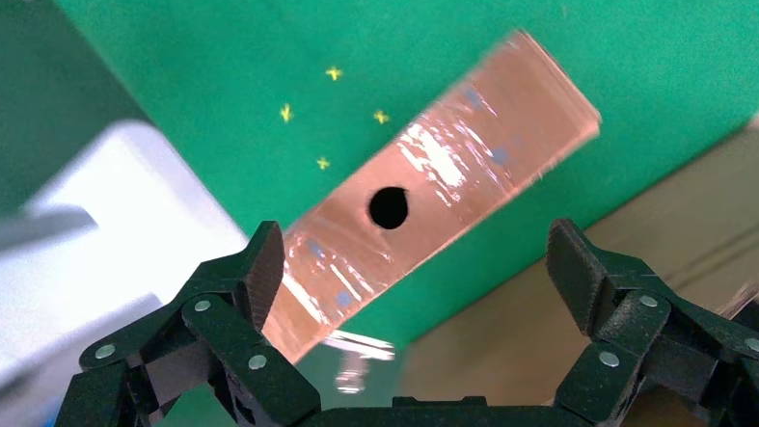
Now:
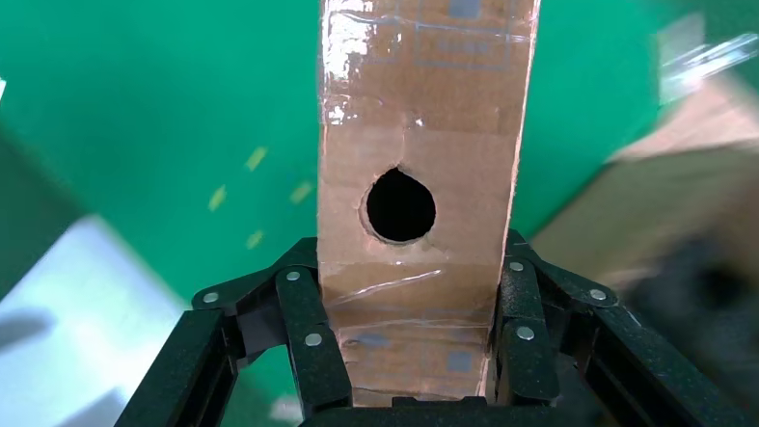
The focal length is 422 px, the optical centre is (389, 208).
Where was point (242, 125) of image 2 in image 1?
[319, 35]
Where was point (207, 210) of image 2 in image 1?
[267, 128]
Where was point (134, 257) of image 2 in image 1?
[180, 168]
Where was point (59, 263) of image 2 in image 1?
[99, 163]
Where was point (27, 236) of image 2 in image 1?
[67, 129]
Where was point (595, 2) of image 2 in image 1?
out of view
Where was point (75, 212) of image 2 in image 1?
[124, 110]
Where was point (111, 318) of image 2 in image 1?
[150, 228]
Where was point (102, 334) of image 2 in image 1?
[139, 244]
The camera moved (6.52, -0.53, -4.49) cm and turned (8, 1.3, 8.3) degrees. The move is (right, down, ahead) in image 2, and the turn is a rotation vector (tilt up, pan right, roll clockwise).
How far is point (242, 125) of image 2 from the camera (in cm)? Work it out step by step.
Match in image 1: (319, 35)
Lens distortion: small
Without the rotation = (319, 35) rotated by (-8, -1.3, -8.3) degrees = (293, 112)
Shift in x = 293 - 242 = 51 px
Pixels from centre = 293 - 389 = -96 px
Depth = (focal length * move right - pixels from centre * move ahead) / shift = (422 * 6.52 - (-96) * (-4.49)) / 51 = (2751.44 - 431.04) / 51 = 2320.4 / 51 = 45.5 cm
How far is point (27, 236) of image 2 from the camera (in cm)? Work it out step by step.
Match in image 1: (67, 129)
Lens distortion: small
Without the rotation = (67, 129) rotated by (-8, -1.3, -8.3) degrees = (51, 236)
Shift in x = 51 - 27 = 24 px
Pixels from centre = 51 - 389 = -338 px
Depth = (focal length * move right - pixels from centre * move ahead) / shift = (422 * 6.52 - (-338) * (-4.49)) / 24 = (2751.44 - 1517.62) / 24 = 1233.82 / 24 = 51.4 cm
